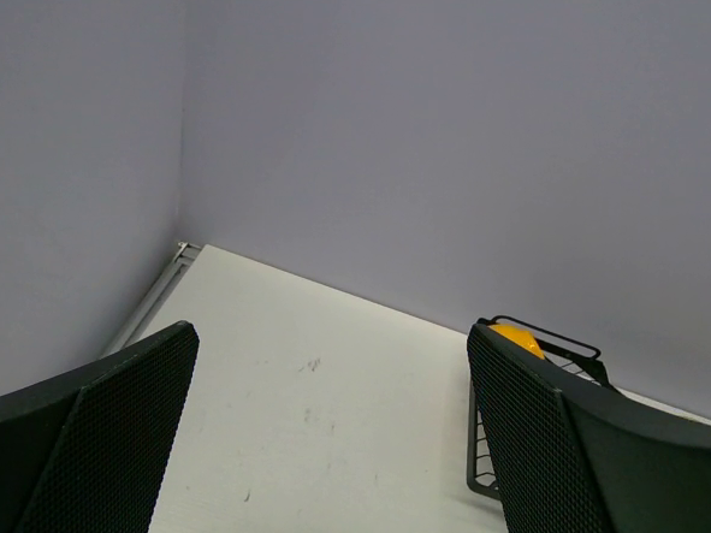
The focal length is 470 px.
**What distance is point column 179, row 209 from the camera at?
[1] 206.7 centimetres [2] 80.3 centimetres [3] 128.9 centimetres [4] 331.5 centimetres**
[2] 80.3 centimetres

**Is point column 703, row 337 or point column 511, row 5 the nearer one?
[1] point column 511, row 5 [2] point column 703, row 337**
[1] point column 511, row 5

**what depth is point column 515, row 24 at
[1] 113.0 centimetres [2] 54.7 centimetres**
[2] 54.7 centimetres

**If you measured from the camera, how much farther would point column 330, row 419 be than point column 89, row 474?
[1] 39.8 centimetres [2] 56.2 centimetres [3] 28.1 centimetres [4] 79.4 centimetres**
[2] 56.2 centimetres

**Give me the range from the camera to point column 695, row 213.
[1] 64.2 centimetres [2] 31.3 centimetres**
[1] 64.2 centimetres

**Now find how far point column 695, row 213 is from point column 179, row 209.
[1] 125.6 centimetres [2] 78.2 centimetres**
[2] 78.2 centimetres

